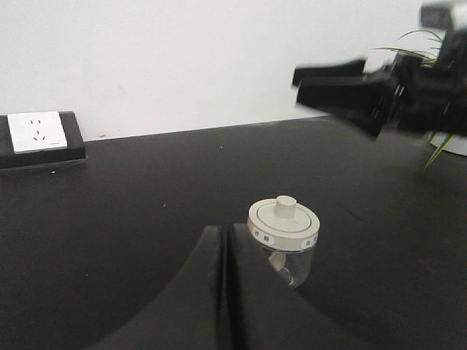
With the gripper as reference, the round knob at pixel 284,209 sits to the right.
Depth-wise, along the approach, the round knob at pixel 284,209 lies in front of the fingers by 23.7 centimeters.
